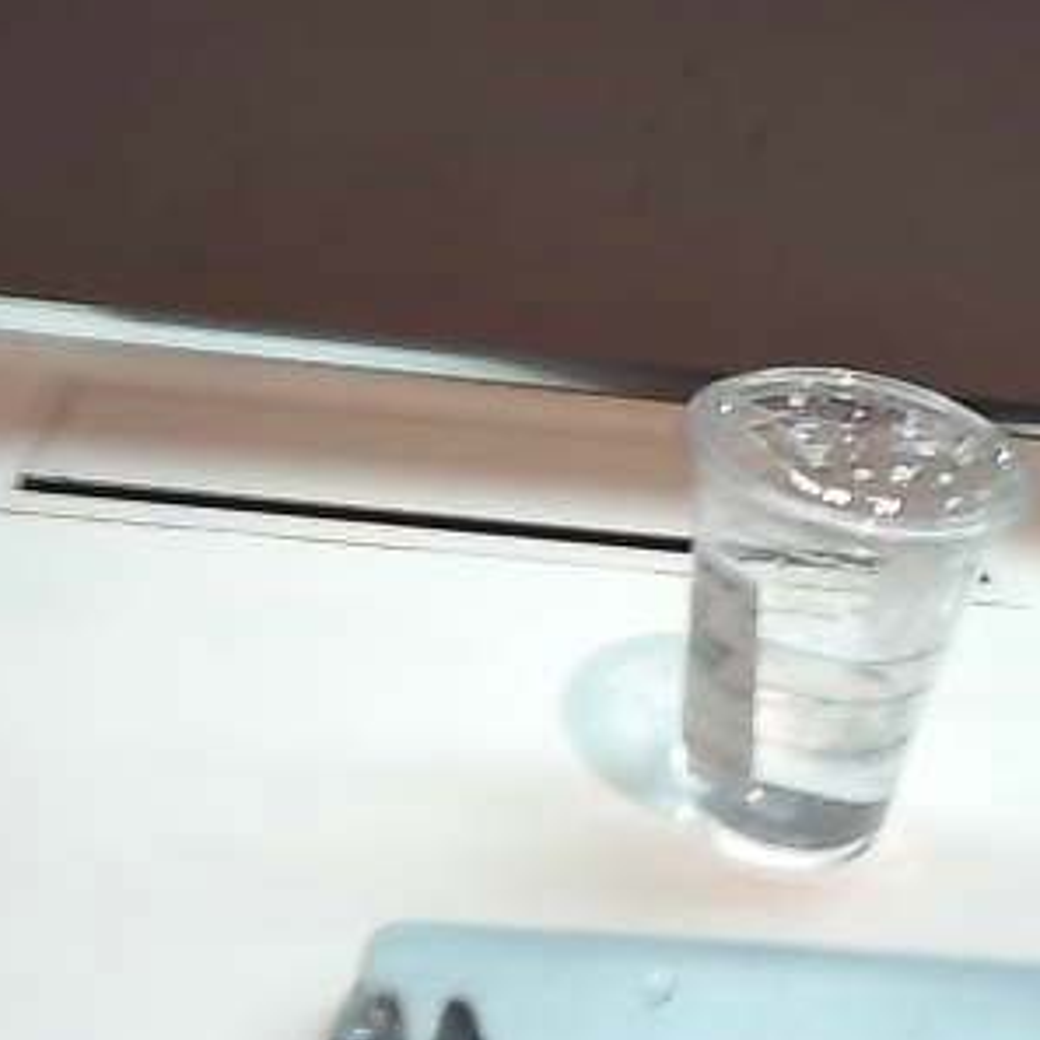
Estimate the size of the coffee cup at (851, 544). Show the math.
True span ≈ 14.1 cm
Edges: (844, 849), (856, 373)
Span in pixels = √((856 - 844)² + (849 - 373)²) = 476 px
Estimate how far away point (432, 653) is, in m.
0.544
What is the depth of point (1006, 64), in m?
0.676
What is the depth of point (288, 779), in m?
0.474
